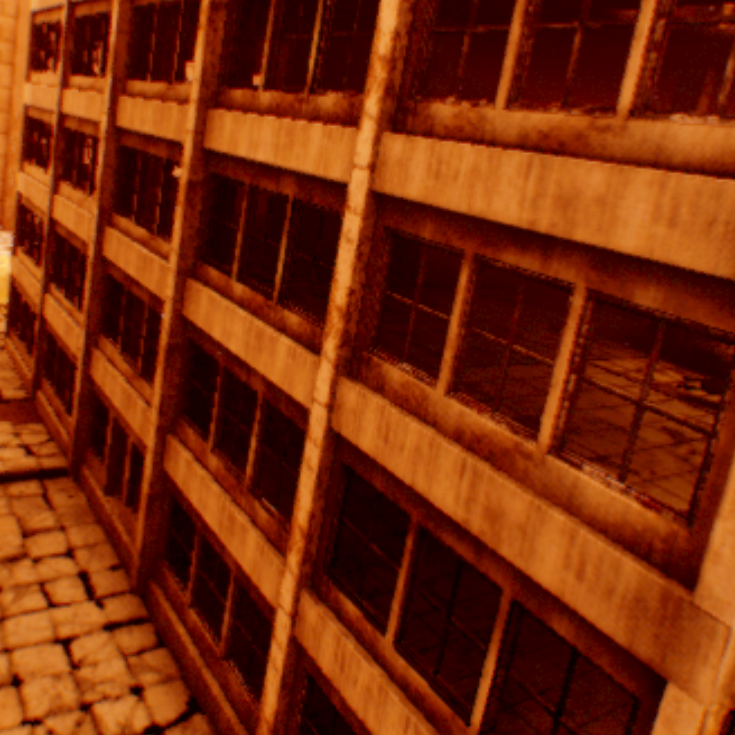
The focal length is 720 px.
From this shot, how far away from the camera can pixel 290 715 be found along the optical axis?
34.5ft

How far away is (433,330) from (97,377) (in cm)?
880

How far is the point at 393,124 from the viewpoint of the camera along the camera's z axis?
8.14m

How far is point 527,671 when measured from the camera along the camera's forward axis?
9.39 metres

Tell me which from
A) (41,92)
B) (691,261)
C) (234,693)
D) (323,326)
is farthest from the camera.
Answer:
(41,92)

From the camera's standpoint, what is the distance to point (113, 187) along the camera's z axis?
1612 cm

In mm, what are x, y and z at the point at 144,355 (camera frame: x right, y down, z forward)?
(-4703, -315, 14830)

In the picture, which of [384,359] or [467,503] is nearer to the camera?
[467,503]

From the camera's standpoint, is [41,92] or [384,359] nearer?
[384,359]

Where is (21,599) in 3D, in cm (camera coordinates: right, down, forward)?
(-653, 427, 1366)

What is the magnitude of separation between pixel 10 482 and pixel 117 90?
31.8 feet

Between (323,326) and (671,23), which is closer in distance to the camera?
(671,23)

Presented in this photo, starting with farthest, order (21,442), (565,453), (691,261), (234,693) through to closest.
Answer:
(21,442) → (234,693) → (565,453) → (691,261)

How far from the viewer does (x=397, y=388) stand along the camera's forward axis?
27.3 ft

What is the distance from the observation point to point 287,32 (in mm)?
17267

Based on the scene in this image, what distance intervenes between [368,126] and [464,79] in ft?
47.7

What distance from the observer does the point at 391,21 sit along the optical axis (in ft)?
25.5

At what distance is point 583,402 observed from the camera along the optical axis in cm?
1006

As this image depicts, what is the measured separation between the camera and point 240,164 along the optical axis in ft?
36.5

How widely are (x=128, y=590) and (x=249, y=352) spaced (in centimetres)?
660

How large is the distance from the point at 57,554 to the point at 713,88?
18.8 m

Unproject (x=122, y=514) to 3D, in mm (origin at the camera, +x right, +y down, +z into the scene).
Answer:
(-5452, 3152, 15981)

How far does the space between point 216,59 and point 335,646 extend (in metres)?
9.18
